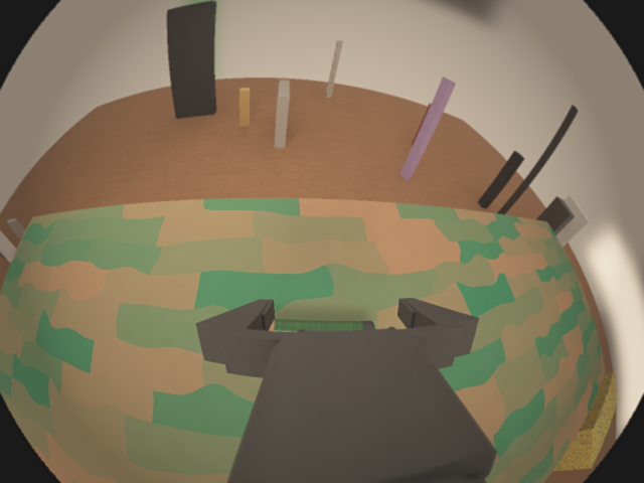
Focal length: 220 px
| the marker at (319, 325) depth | 0.177 m |
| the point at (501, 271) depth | 0.278 m |
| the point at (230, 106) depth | 2.206 m |
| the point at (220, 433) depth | 0.118 m |
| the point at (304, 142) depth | 1.821 m |
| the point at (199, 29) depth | 1.176 m |
